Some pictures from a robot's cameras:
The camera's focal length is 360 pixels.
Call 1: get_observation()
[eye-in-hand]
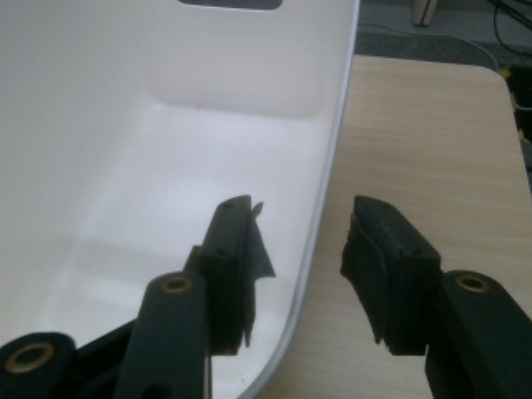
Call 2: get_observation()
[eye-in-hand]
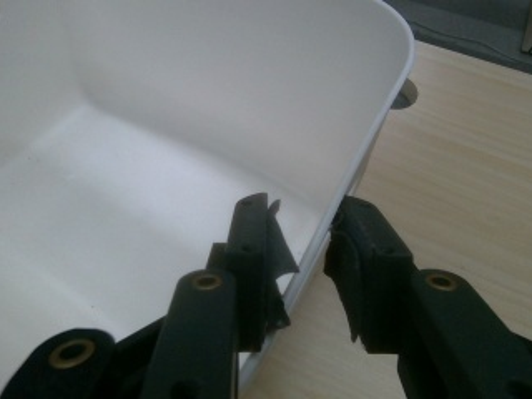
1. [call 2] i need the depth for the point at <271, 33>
20.3 centimeters
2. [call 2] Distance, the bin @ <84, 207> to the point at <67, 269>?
4.7 centimeters
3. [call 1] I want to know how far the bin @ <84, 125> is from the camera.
26.9 centimeters
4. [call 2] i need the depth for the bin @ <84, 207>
25.8 centimeters
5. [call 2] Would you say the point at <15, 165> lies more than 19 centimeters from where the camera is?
Yes
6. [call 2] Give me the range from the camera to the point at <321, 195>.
24.7 centimeters
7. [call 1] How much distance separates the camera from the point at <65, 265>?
24.9 centimeters
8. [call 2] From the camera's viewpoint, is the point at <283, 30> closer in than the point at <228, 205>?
Yes
